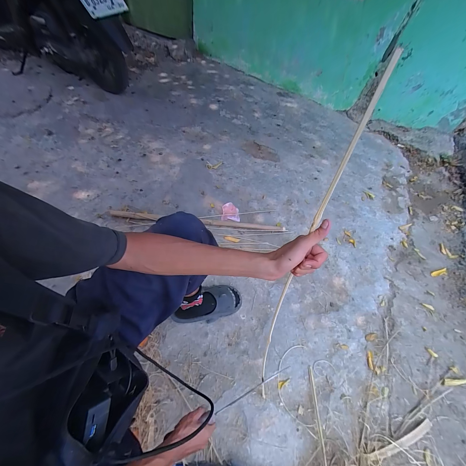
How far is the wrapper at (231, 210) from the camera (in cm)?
120.9
